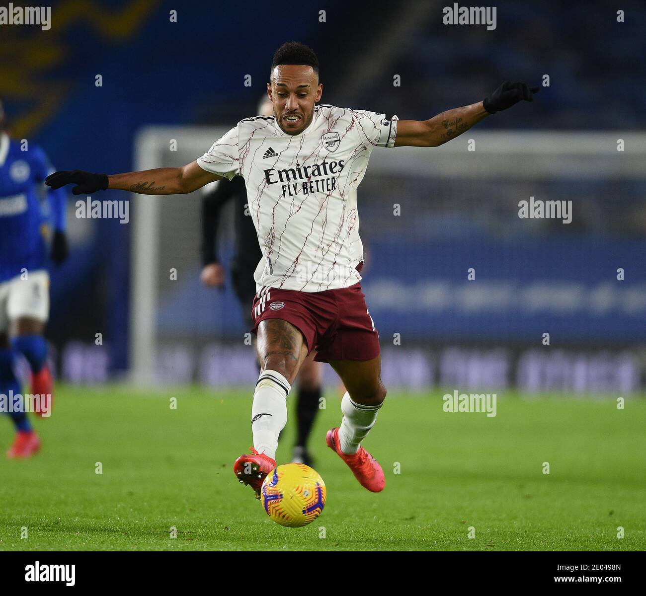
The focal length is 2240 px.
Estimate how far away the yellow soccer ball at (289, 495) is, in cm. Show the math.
Opposite edges: (260, 495), (326, 495)
Physical size ≈ 25.2 cm
Size in pixels = 326 − 260 = 66 px
Depth = focal length × physical size / size in pixels = 2240 × 25.2 / 66 = 855.3 cm
